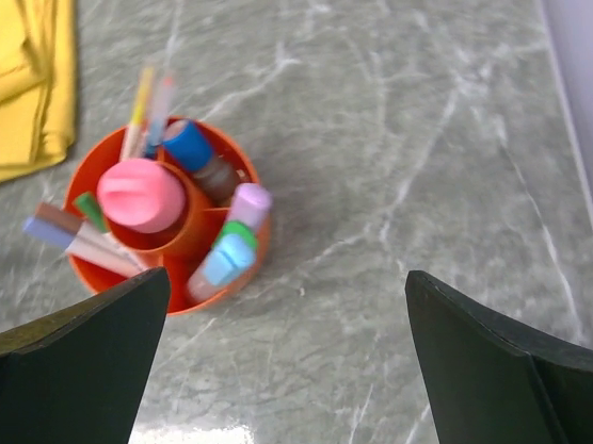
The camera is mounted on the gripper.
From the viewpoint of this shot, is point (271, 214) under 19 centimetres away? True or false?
False.

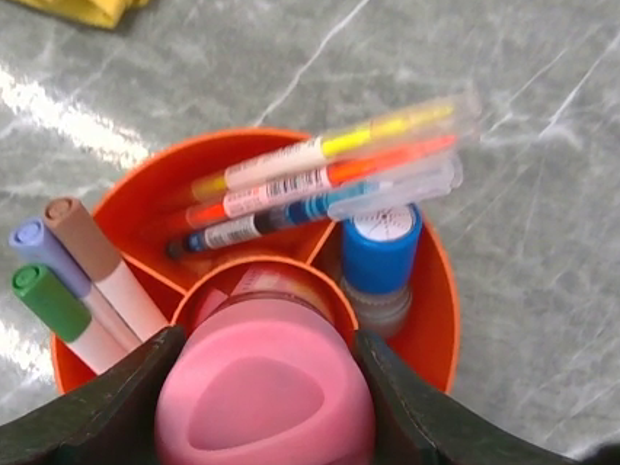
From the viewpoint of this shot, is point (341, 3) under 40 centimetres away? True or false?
True.

